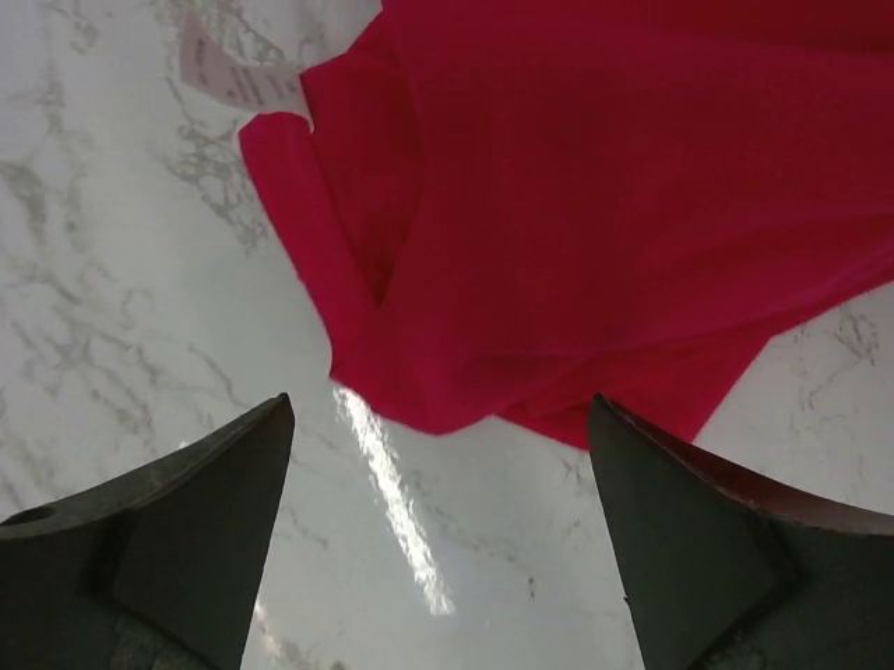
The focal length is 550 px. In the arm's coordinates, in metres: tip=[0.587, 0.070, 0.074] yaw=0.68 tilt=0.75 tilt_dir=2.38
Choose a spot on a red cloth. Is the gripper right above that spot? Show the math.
Red cloth: pixel (545, 205)
Where the gripper would land: (454, 379)
Offset right in the picture ≈ 0.031 m
Offset up in the picture ≈ 0.059 m
Picture right, in the arm's axes = (cos(yaw), sin(yaw)) = (cos(0.68), sin(0.68)) = (0.778, 0.629)
Picture up, in the arm's axes = (-sin(yaw), cos(yaw)) = (-0.629, 0.778)
Move = offset right · picture right + offset up · picture up = 0.031 · (0.778, 0.629) + 0.059 · (-0.629, 0.778) = (-0.013, 0.065) m
New position = tip + move = (0.587, 0.070) + (-0.013, 0.065) = (0.574, 0.135) m
Length of the move = √((-0.013)² + 0.065²) = 0.066 m
Lined up (within 0.02 m)? 0.066 ≥ 0.02, so no
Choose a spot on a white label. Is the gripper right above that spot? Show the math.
White label: pixel (249, 87)
Where the gripper would land: (454, 379)
Offset right in the picture ≈ -0.074 m
Offset up in the picture ≈ 0.105 m
Picture right, in the arm's axes = (cos(yaw), sin(yaw)) = (cos(0.68), sin(0.68)) = (0.778, 0.629)
Picture up, in the arm's axes = (-sin(yaw), cos(yaw)) = (-0.629, 0.778)
Move = offset right · picture right + offset up · picture up = -0.074 · (0.778, 0.629) + 0.105 · (-0.629, 0.778) = (-0.124, 0.035) m
New position = tip + move = (0.587, 0.070) + (-0.124, 0.035) = (0.463, 0.105) m
Length of the move = √((-0.124)² + 0.035²) = 0.129 m
Lined up (within 0.02 m)? 0.129 ≥ 0.02, so no
